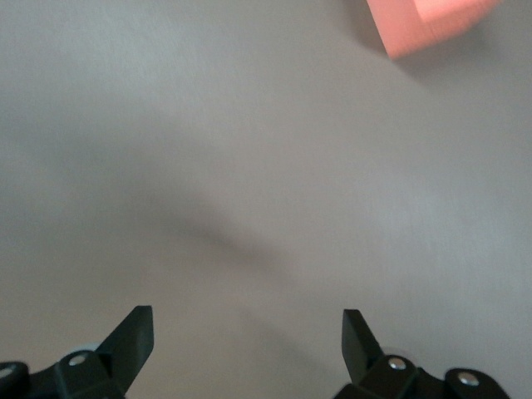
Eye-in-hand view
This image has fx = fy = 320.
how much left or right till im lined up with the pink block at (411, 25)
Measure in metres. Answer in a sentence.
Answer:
In the left-right direction, the pink block at (411, 25) is displaced from the claw by 0.098 m right.
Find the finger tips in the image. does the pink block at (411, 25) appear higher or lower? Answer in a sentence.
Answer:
The pink block at (411, 25) is higher in the image.
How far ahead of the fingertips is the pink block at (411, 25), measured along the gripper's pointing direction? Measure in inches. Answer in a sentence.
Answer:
Looking down the gripper's axis, the fingertips are behind the pink block at (411, 25) by 1.9 in.
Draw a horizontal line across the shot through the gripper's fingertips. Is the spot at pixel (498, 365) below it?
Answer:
Yes.
